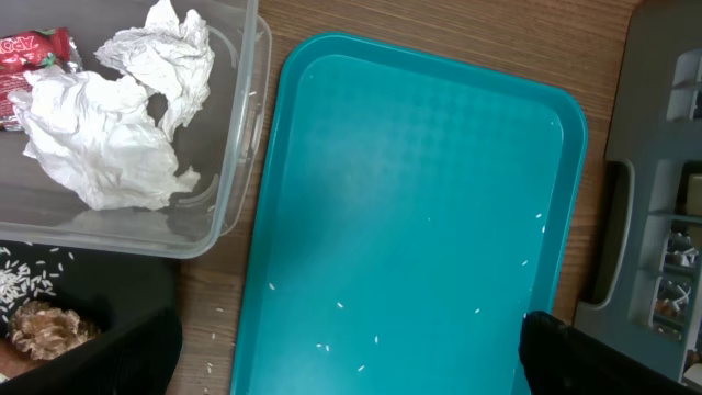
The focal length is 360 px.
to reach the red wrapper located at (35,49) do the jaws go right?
No
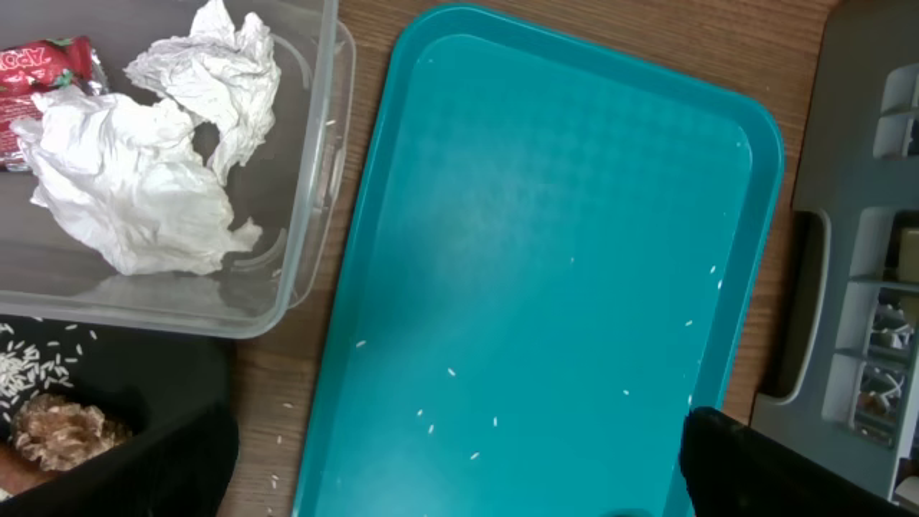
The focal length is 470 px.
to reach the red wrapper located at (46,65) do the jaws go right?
No
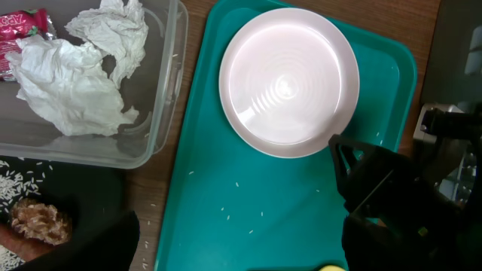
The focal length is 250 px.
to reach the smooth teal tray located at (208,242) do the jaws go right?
No
